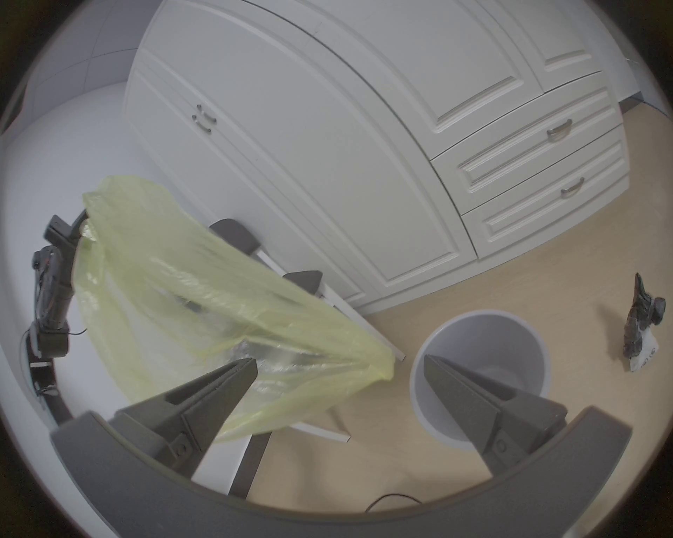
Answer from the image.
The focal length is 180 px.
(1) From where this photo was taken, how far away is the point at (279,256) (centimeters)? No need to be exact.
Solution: 75
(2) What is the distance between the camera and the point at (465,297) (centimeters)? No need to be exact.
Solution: 55
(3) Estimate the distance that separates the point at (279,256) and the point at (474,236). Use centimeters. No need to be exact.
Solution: 72
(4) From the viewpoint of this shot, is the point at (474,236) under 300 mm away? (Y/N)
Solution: N
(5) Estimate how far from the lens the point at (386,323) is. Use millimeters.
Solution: 753
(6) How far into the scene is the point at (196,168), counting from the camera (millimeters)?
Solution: 549
